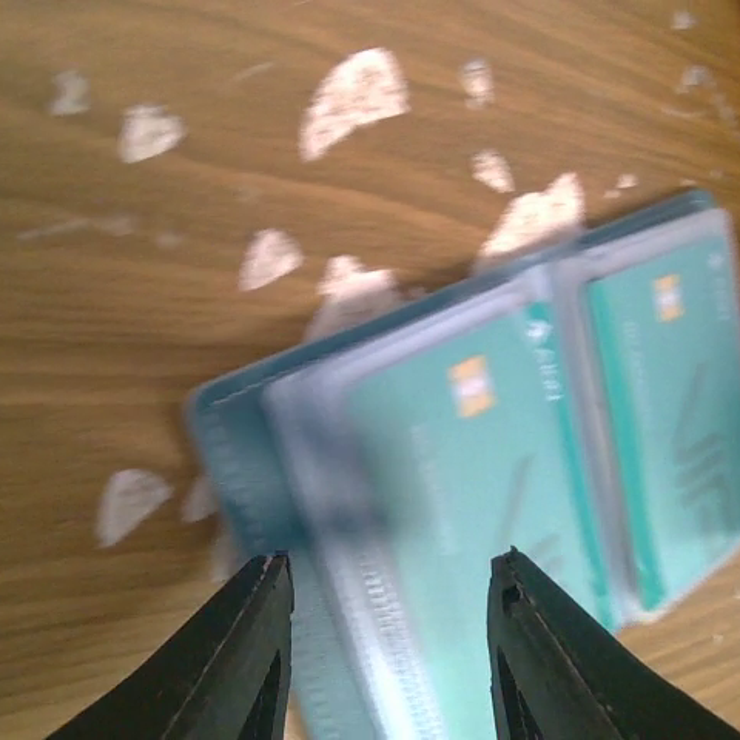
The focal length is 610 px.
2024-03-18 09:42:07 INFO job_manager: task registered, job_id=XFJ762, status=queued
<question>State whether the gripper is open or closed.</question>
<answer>The gripper is open, with a clear gap between its two black fingers.</answer>
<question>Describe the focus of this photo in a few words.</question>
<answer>Soft and blurry.</answer>
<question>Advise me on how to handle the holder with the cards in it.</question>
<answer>Grip it gently by its edge and keep it level so the cards don't bend or slide out.</answer>
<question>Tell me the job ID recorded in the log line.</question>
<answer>The job ID in the log line is XFJ762.</answer>
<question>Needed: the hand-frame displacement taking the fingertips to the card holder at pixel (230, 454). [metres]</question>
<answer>left: 0.026, up: 0.017, forward: 0.013</answer>
